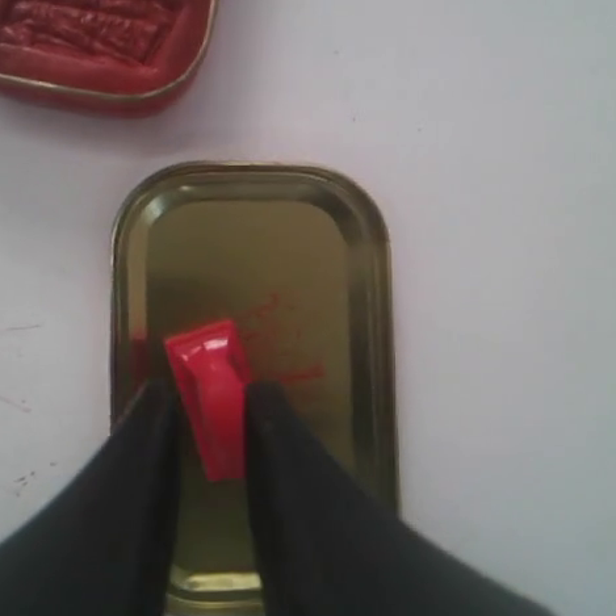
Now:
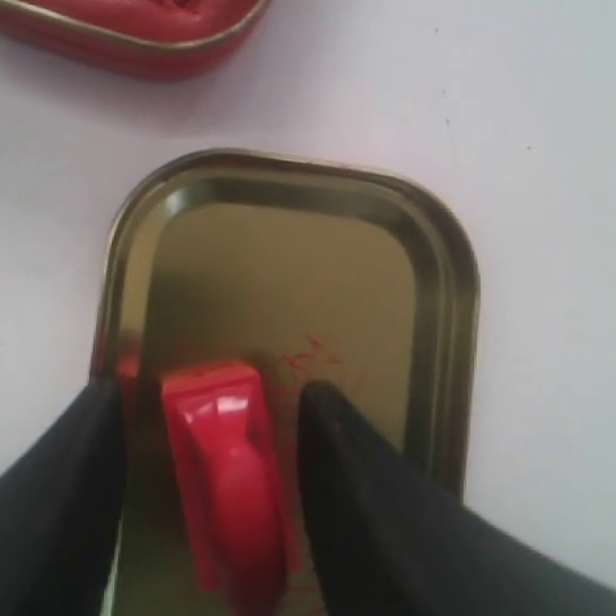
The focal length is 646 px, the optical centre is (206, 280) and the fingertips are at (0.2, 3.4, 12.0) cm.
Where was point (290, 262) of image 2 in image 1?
[247, 240]
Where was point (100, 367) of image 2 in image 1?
[118, 336]
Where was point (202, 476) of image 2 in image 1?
[197, 392]
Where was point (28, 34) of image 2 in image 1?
[32, 98]
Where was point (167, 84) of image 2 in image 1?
[139, 119]
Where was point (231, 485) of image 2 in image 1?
[217, 393]
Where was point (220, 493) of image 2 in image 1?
[209, 400]
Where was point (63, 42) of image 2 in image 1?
[59, 101]
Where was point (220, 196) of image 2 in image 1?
[189, 197]
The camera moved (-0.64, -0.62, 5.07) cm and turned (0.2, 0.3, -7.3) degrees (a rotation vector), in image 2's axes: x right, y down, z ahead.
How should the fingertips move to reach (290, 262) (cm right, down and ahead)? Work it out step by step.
Match in image 1: (247, 240)
Lens distortion: small
Corrected for the turn = (247, 240) rotated by (-0.2, -0.3, 7.3) degrees = (248, 248)
Disparity in x = 248 - 290 = -42 px
Pixels from centre = 248 - 206 = 42 px
Depth = (focal length * move right - pixels from centre * move ahead) / disparity = (646 * (-0.64) - 42 * 5.07) / (-42) = (-413.44 - 212.94) / (-42) = -626.38 / (-42) = 14.9 cm
Right of the camera = (x - centre x) * depth / focal length = (290 - 206) * 14.9 / 646 = 1.9 cm
Down from the camera = (y - centre y) * depth / focal length = (262 - 280) * 14.9 / 646 = -0.4 cm
From the fingertips = (right, down, depth) - fingertips = (1.9, -0.4, 14.9) - (0.2, 3.4, 12.0) = (1.7, -3.8, 2.9) cm
Between the fingers? no
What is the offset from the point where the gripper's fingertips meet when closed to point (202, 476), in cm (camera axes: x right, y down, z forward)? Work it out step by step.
Match in image 1: (197, 392)
Lens distortion: small
Corrected for the turn = (197, 392) rotated by (-0.2, -0.3, 7.3) degrees = (179, 392)
Disparity in y = 392 - 476 = -84 px
Pixels from centre = 392 - 280 = 112 px
Depth = (focal length * move down - pixels from centre * move ahead) / disparity = (646 * (-0.62) - 112 * 5.07) / (-84) = (-400.52 - 567.84) / (-84) = -968.36 / (-84) = 11.5 cm
Right of the camera = (x - centre x) * depth / focal length = (202 - 206) * 11.5 / 646 = -0.1 cm
Down from the camera = (y - centre y) * depth / focal length = (476 - 280) * 11.5 / 646 = 3.5 cm
From the fingertips = (right, down, depth) - fingertips = (-0.1, 3.5, 11.5) - (0.2, 3.4, 12.0) = (-0.3, 0.1, -0.5) cm
Between the fingers? yes
